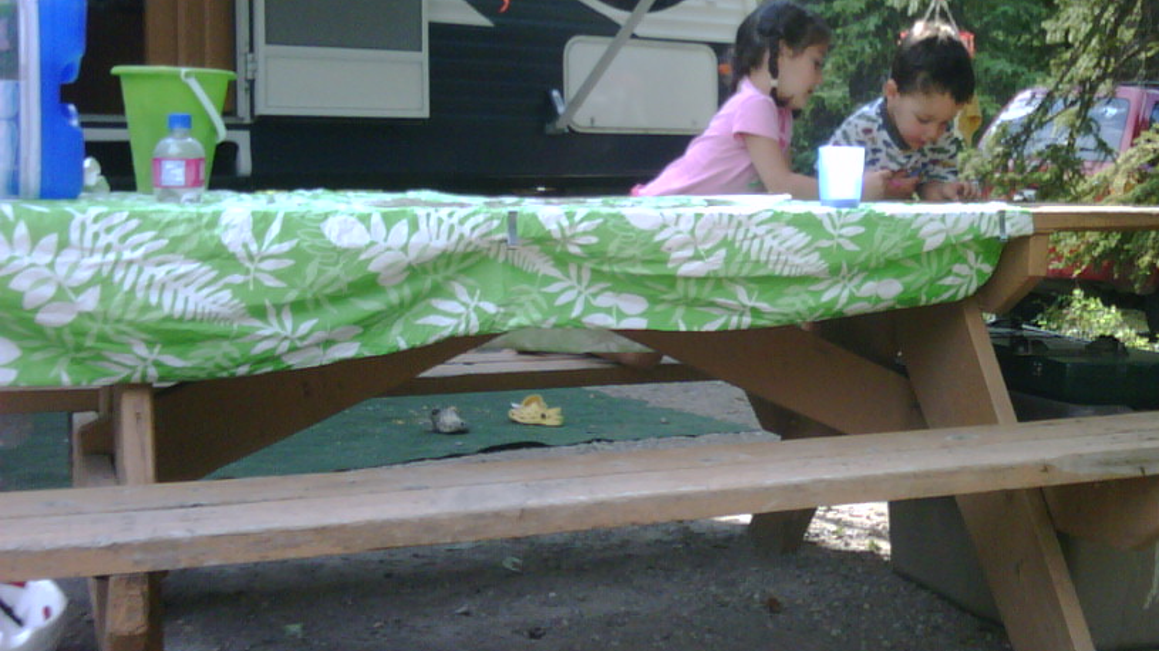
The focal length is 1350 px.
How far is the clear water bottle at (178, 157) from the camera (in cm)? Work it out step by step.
Edge pixels: (178, 112), (178, 202)
True span ≈ 15.2 cm
Span in the image = 202 − 112 = 90 px
Distance from the camera = focal length × true span / span in the image = 1350 × 15.2 / 90 = 228.0 cm
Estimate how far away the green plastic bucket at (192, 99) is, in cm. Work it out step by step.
Edge pixels: (150, 65), (150, 192)
True span ≈ 22.4 cm
Span in the image = 192 − 65 = 127 px
Distance from the camera = focal length × true span / span in the image = 1350 × 22.4 / 127 = 238.1 cm
